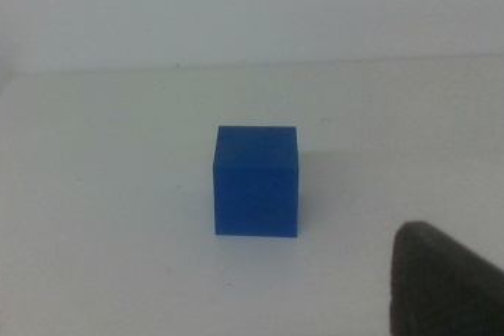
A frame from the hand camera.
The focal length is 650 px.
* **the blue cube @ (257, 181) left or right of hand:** right
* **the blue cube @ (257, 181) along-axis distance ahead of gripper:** 0.25 m
